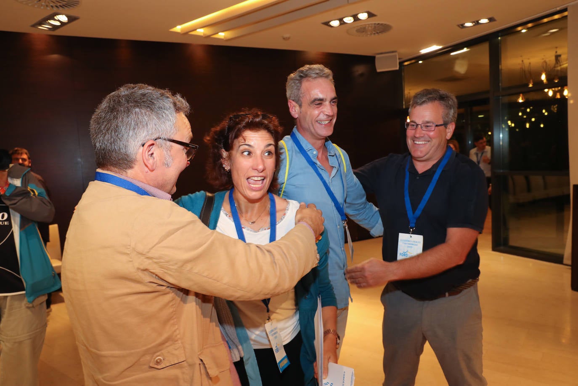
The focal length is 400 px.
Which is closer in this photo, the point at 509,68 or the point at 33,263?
the point at 33,263

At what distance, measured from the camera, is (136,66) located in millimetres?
6414

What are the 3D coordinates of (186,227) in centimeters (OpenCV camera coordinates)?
(-27, 9, 106)

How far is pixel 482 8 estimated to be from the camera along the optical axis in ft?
18.6

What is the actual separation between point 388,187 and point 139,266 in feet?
5.60

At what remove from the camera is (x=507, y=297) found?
4.92m

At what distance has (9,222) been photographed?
2.79m

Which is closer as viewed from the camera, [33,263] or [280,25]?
[33,263]

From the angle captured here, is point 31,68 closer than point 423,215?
No

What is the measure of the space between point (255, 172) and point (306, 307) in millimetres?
621

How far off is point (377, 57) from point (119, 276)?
8.53 m

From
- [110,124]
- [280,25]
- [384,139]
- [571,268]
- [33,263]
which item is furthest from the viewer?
[384,139]

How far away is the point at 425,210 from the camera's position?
221cm

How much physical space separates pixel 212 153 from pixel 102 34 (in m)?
5.14

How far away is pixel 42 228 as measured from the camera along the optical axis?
3135 mm

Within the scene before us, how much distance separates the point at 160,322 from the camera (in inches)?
44.6

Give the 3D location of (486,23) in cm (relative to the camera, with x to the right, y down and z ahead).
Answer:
(319, -273, 643)

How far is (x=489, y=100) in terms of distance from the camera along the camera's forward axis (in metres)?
7.78

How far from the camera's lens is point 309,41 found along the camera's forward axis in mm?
7156

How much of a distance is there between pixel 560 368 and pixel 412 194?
7.74 feet

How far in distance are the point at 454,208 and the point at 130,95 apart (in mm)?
1686

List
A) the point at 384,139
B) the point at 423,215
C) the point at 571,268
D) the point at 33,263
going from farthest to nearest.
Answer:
1. the point at 384,139
2. the point at 571,268
3. the point at 33,263
4. the point at 423,215

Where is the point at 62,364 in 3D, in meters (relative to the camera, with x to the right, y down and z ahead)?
(-2.13, 1.61, 3.73)
